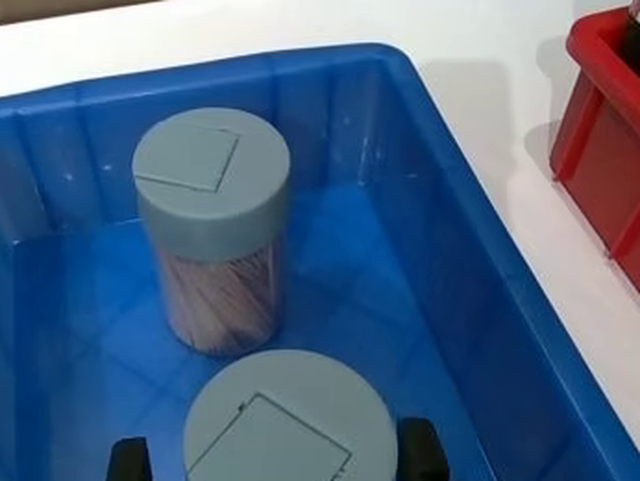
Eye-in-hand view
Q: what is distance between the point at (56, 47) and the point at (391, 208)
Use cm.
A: 21.9 cm
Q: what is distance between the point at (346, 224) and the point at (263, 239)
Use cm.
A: 9.7 cm
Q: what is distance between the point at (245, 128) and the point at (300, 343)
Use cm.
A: 8.7 cm
